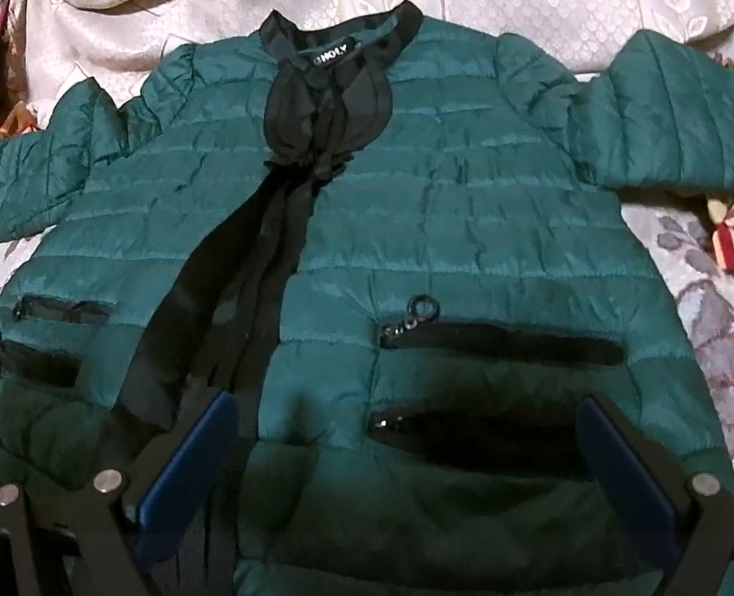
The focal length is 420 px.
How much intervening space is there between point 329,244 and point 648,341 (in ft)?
0.56

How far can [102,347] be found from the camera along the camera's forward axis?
19.0 centimetres

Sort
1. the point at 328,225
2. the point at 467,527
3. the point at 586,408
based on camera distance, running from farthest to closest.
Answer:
1. the point at 328,225
2. the point at 467,527
3. the point at 586,408

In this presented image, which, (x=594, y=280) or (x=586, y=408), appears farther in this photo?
(x=594, y=280)

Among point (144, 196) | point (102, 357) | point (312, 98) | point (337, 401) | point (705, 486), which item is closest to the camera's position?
point (705, 486)

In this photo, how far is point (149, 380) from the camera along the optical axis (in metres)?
0.17

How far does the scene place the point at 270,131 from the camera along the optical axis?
0.35m

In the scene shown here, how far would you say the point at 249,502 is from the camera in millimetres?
138

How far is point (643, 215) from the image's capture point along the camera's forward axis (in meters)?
0.27

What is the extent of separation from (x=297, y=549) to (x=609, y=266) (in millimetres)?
195

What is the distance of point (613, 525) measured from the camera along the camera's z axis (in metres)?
0.11

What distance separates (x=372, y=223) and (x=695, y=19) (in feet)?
1.43

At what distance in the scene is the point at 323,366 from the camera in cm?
17.4

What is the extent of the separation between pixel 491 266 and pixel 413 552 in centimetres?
13.7

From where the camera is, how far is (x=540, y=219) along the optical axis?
0.23 metres

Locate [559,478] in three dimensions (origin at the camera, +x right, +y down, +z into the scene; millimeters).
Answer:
(69, 67, 130)

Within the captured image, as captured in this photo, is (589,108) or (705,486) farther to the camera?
(589,108)

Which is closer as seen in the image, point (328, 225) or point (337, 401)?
point (337, 401)

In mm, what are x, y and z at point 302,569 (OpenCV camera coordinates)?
(-24, 95, 122)

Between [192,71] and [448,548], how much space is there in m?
0.48

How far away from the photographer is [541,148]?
0.904 feet

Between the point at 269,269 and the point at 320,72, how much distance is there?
25.4cm

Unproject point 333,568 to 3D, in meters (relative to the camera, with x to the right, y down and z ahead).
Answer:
(-0.013, 0.093, 0.120)
